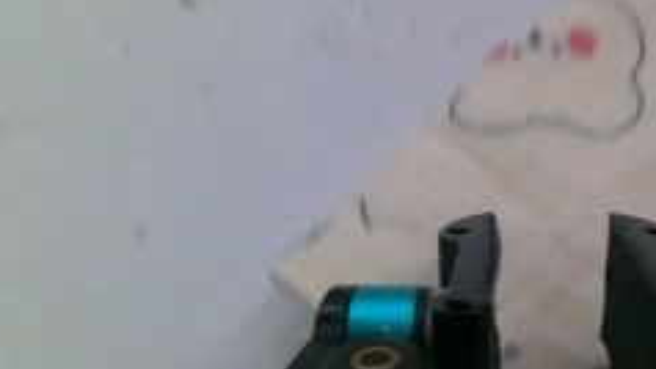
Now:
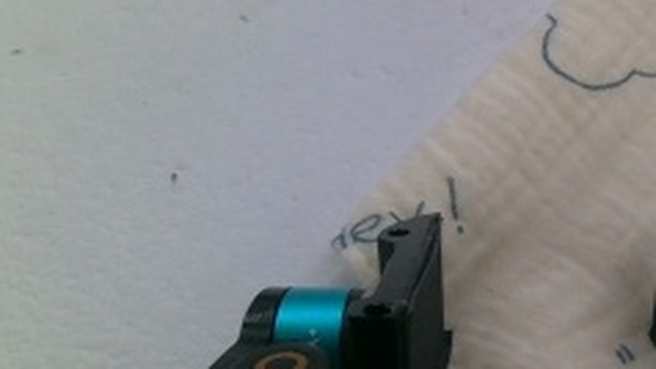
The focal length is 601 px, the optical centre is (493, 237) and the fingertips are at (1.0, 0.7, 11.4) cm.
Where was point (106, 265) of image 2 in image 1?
[78, 313]
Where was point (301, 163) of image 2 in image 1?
[253, 218]
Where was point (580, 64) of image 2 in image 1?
[495, 115]
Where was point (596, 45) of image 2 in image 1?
[506, 100]
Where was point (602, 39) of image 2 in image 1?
[510, 95]
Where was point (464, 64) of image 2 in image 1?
[398, 125]
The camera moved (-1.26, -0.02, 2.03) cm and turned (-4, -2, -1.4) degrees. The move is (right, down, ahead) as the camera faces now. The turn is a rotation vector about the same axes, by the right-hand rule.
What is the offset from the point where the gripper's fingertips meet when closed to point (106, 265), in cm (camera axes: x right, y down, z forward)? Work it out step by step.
In image 1: (78, 313)
Lens distortion: small
Without the rotation = (78, 313) rotated by (4, 2, 1.4) degrees = (109, 260)
Disparity in y = 260 - 265 = -5 px, too small to triangulate
Estimated depth ≈ 12.2 cm
Right of the camera = (x - centre x) · depth / focal length = (106 - 493) · 12.2 / 601 = -7.9 cm
Down from the camera = (y - centre y) · depth / focal length = (265 - 237) · 12.2 / 601 = 0.6 cm
Offset = (right, down, depth) - fingertips = (-7.9, 0.6, 12.2) - (1.0, 0.7, 11.4) = (-8.9, -0.1, 0.8) cm
Between the fingers? no
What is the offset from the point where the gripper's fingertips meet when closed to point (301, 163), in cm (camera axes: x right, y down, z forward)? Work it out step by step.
In image 1: (253, 218)
Lens distortion: small, but the shift is too small to rely on once the turn is undone
Estimated depth ≈ 13.2 cm
Right of the camera = (x - centre x) · depth / focal length = (301 - 493) · 13.2 / 601 = -4.2 cm
Down from the camera = (y - centre y) · depth / focal length = (163 - 237) · 13.2 / 601 = -1.6 cm
Offset = (right, down, depth) - fingertips = (-4.2, -1.6, 13.2) - (1.0, 0.7, 11.4) = (-5.2, -2.3, 1.8) cm
Between the fingers? no
